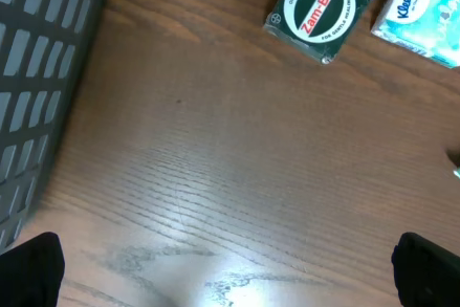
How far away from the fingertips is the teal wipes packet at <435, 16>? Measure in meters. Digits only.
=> 0.261
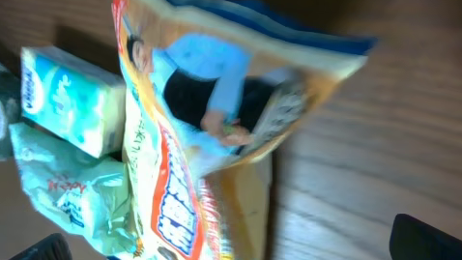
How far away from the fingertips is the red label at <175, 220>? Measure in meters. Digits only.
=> 0.096
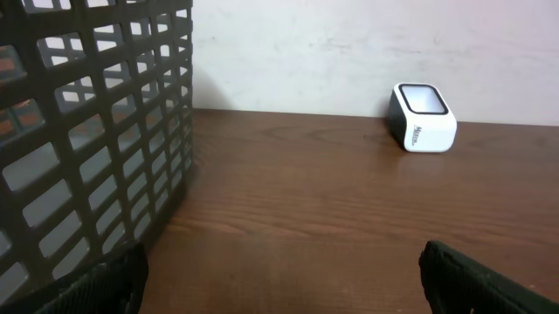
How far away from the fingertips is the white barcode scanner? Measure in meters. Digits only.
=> 0.445
